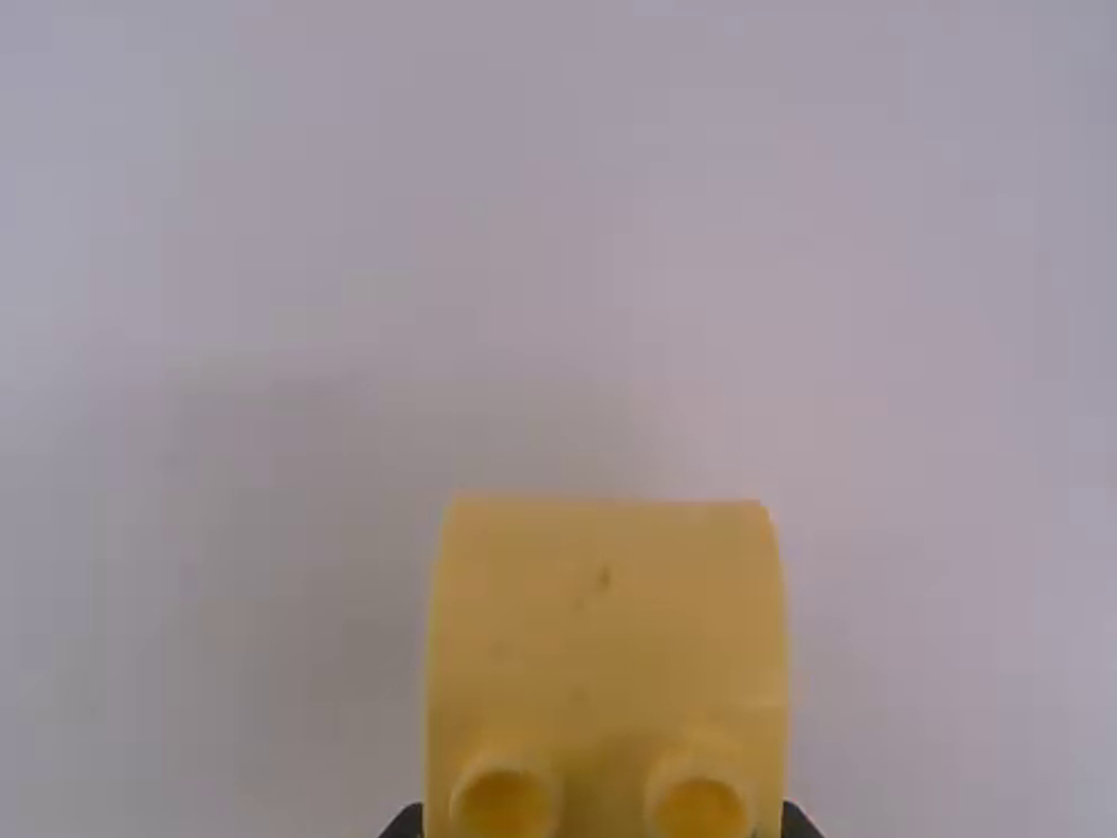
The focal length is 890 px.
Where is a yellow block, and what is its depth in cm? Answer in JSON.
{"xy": [607, 639], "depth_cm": 7.8}
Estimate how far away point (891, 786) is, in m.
0.15
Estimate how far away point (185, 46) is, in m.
0.13
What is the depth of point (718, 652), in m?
0.08
